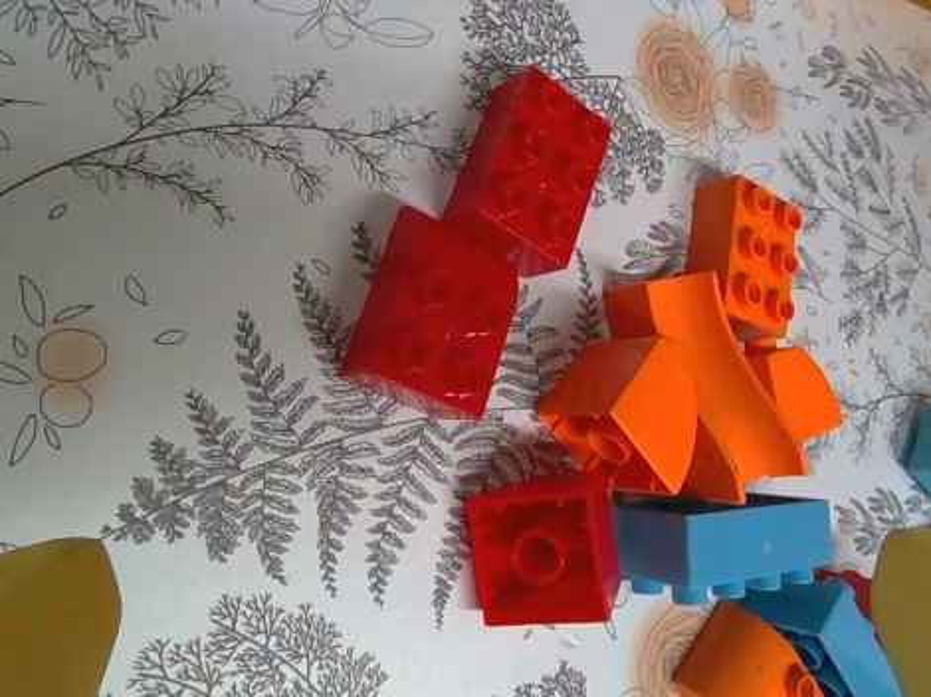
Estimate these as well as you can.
> Treating the picture as a map oriented with south at the top, which is further south: the blue brick seen at column 694, row 547 or the red lego seen at column 535, row 161?
The red lego.
> In a NumPy image array indexed as img[row, col] with row 0 at the top, is the row index of the red lego seen at column 535, row 161 larger than that of the blue brick seen at column 694, row 547?
No.
> Seen from the camera, is the motion left or right when the hand shifts sideways from where the blue brick seen at column 694, row 547 is to where the red lego seen at column 535, row 161 is?
Left.
> Which direction, left or right in the image, do you nudge the blue brick seen at column 694, row 547 to move it nearer the red lego seen at column 535, row 161?
Left.
